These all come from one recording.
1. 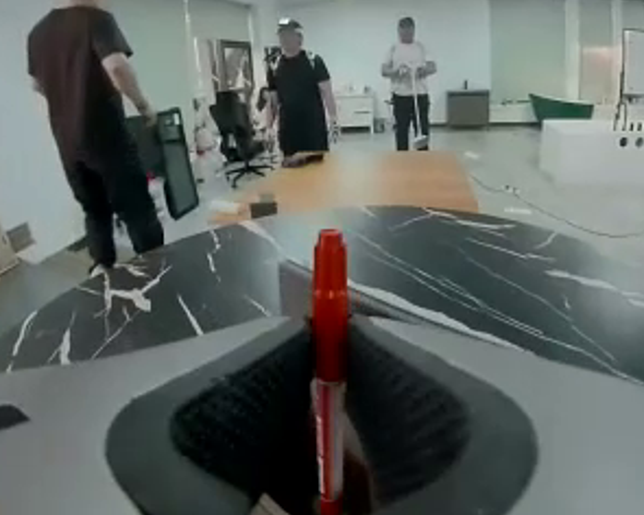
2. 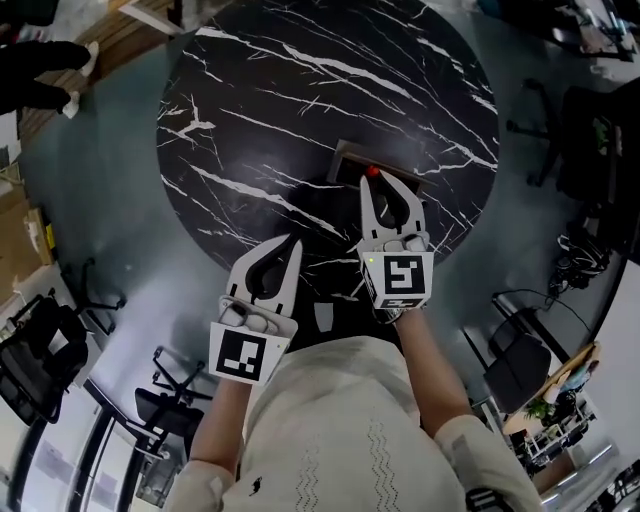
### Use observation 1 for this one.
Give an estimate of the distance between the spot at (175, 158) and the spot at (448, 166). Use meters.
2.79

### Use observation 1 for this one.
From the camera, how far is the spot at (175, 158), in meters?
3.23

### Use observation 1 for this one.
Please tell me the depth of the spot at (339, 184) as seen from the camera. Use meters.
1.58

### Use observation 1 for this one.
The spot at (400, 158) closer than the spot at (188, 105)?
yes

